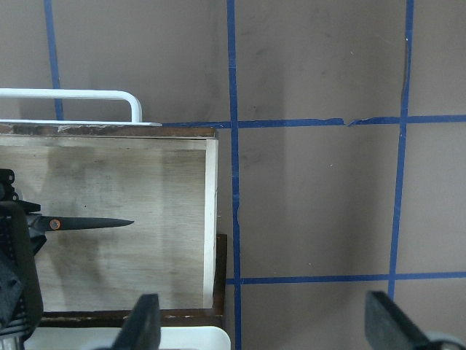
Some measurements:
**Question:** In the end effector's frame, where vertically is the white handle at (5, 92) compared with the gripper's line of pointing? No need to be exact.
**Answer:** 121 millimeters up

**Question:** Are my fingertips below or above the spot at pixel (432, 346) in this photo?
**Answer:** above

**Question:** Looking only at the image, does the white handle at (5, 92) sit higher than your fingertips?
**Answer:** yes

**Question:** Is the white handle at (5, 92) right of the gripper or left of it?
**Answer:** left

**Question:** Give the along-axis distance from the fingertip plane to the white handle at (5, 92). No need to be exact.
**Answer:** roughly 169 millimeters

